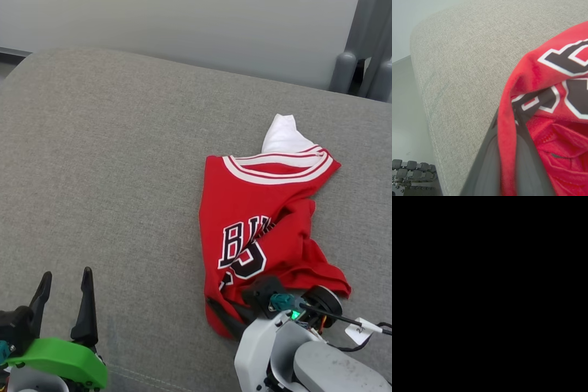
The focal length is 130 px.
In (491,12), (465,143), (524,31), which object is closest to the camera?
(465,143)

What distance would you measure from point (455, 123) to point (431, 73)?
0.12m

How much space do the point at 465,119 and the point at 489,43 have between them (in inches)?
5.25

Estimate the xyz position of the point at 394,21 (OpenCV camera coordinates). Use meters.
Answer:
(-0.465, -0.371, 0.672)

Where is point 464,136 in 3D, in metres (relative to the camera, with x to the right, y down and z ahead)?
(-0.029, 0.044, 0.156)

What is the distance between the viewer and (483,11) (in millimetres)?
302

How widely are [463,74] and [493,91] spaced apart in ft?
0.20

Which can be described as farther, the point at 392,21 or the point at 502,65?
the point at 392,21

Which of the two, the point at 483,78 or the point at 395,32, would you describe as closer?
the point at 483,78

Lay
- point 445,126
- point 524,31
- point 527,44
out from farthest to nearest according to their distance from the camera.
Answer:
point 524,31 → point 527,44 → point 445,126

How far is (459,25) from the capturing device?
0.962 ft

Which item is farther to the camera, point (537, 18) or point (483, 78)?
point (537, 18)

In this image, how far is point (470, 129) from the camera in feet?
0.52

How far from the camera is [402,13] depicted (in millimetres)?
663

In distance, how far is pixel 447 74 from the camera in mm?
219

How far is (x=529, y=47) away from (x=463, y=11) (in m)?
0.23

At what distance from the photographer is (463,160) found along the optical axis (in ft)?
0.47

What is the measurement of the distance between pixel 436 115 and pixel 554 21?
242 millimetres

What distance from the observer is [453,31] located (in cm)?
28.5

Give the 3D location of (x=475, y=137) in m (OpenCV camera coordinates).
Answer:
(-0.016, 0.043, 0.149)

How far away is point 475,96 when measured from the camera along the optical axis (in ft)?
0.58

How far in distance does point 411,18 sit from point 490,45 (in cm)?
68.8

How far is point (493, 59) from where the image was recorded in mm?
201
